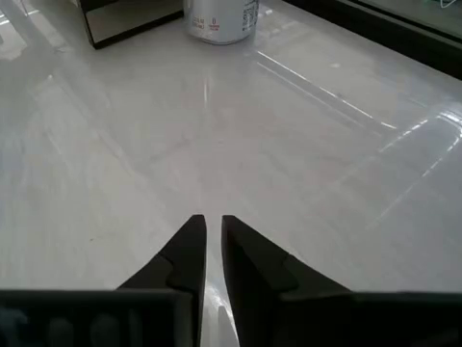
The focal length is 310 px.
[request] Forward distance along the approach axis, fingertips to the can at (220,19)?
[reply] Approx. 196 mm
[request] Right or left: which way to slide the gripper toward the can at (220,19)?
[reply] Right
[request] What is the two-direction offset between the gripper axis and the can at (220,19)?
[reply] 19 mm right and 87 mm up
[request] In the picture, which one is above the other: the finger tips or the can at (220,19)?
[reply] The can at (220,19)
